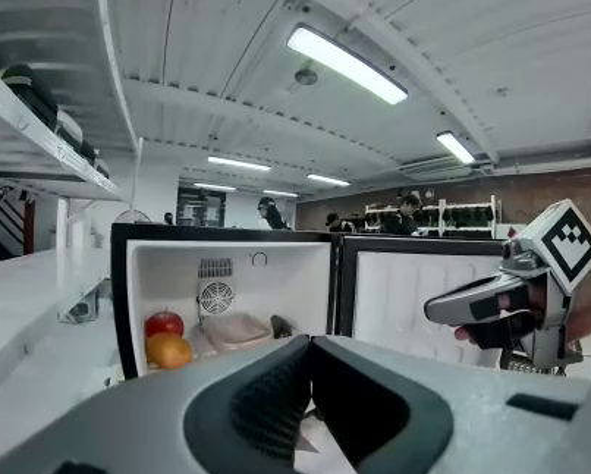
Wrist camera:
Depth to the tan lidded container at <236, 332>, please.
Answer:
0.44 m.
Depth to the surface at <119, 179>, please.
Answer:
3.75 m.
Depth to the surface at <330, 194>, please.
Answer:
4.86 m.
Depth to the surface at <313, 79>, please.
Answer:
1.55 m.
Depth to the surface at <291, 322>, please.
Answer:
0.58 m.
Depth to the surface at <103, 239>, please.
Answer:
3.40 m.
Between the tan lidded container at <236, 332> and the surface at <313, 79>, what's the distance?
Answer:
1.85 m.
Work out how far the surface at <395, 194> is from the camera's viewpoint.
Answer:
4.32 m.
